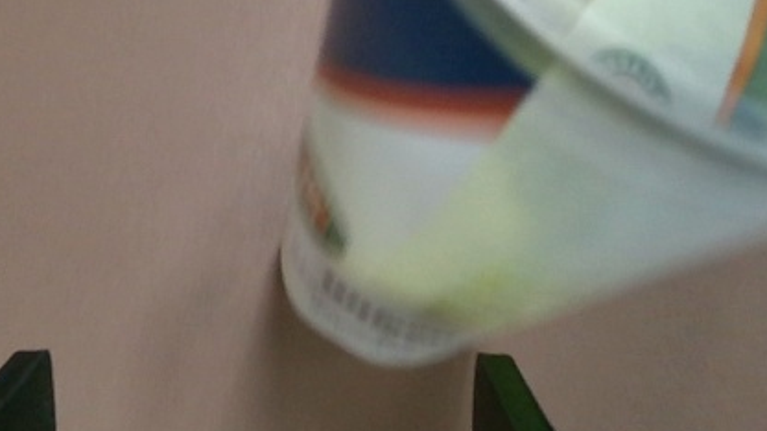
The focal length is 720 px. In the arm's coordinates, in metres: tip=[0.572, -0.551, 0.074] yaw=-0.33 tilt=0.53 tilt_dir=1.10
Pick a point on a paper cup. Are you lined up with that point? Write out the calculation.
Paper cup: pixel (496, 229)
Spot straight below the gripper: (260, 411)
Offset right in the picture ≈ 0.038 m
Offset up in the picture ≈ 0.022 m
Picture right, in the arm's axes = (cos(yaw), sin(yaw)) = (cos(-0.33), sin(-0.33)) = (0.946, -0.324)
Picture up, in the arm's axes = (-sin(yaw), cos(yaw)) = (0.324, 0.946)
Move = offset right * picture right + offset up * picture up = 0.038 * (0.946, -0.324) + 0.022 * (0.324, 0.946) = (0.043, 0.008) m
New position = tip + move = (0.572, -0.551) + (0.043, 0.008) = (0.615, -0.543) m
Length of the move = sqrt(0.043^2 + 0.008^2) = 0.044 m
Lined up (within 0.02 m)? 0.044 >= 0.02, so no
